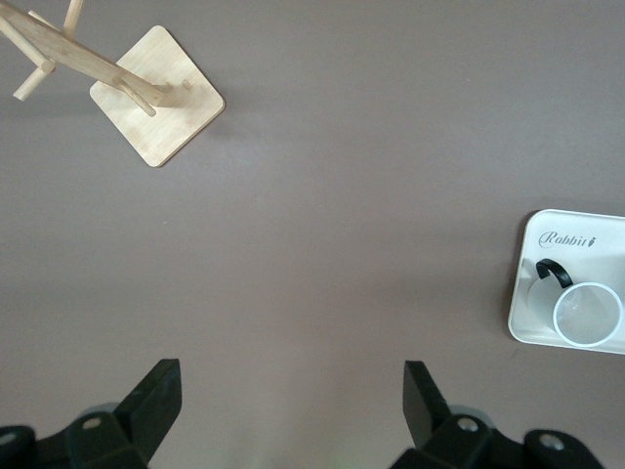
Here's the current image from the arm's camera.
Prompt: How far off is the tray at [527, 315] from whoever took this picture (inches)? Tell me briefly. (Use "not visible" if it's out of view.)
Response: The depth is 24.3 in.

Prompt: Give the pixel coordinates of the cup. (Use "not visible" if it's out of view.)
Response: [586, 315]

